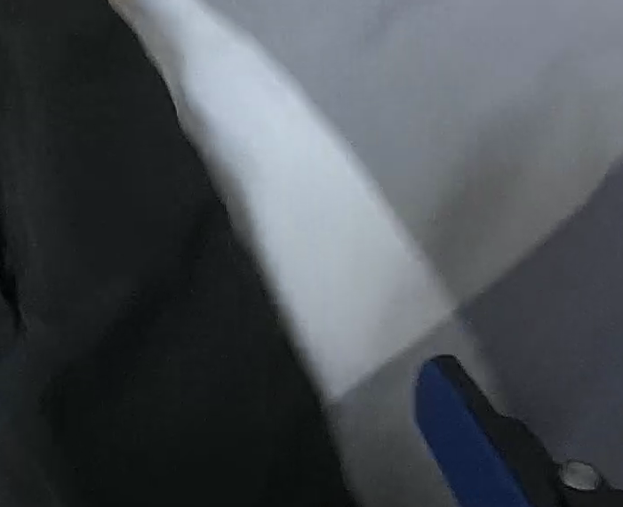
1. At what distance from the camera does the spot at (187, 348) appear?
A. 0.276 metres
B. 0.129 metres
B. 0.129 metres
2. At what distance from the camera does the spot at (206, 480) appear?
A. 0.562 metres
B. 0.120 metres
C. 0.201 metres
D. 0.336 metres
B. 0.120 metres
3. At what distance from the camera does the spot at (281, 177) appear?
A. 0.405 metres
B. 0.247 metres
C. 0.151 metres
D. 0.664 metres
C. 0.151 metres
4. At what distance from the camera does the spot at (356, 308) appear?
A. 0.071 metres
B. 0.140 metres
B. 0.140 metres
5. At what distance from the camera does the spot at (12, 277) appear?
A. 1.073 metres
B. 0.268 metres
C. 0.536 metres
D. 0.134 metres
D. 0.134 metres
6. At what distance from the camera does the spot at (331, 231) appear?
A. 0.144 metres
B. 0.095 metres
A. 0.144 metres
